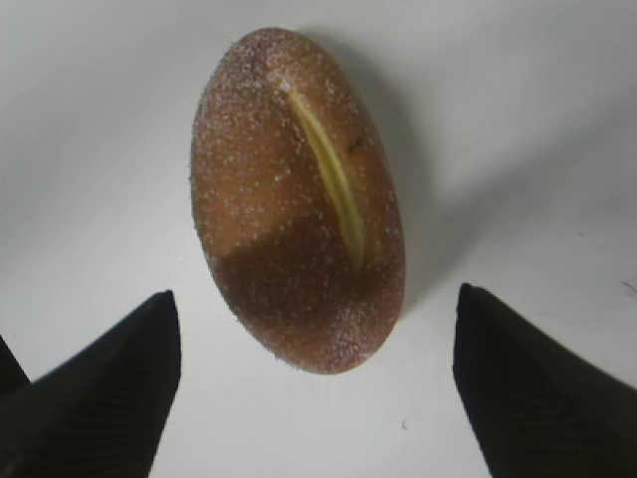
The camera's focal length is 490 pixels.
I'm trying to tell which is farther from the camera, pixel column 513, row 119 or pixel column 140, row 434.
pixel column 513, row 119
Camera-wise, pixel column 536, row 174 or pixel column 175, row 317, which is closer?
pixel column 175, row 317
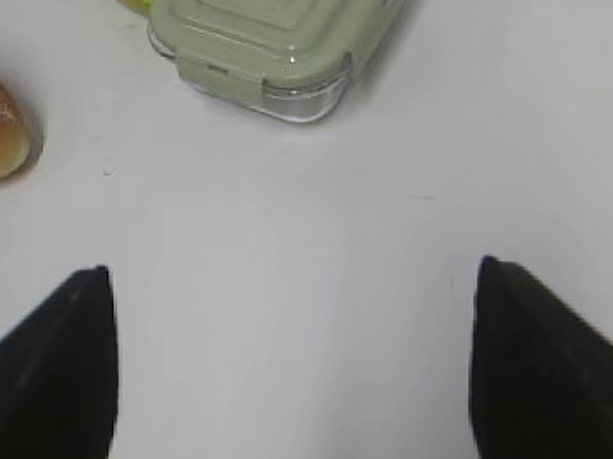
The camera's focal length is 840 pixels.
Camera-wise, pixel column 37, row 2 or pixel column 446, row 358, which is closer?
pixel column 446, row 358
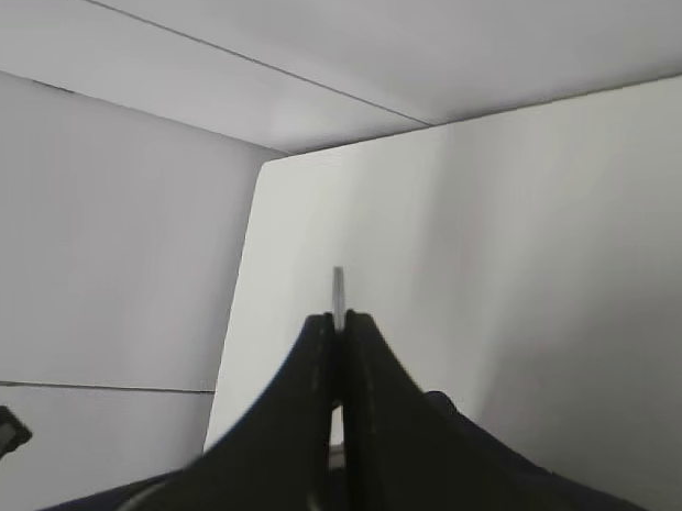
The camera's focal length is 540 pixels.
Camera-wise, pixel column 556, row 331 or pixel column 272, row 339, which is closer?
pixel column 556, row 331
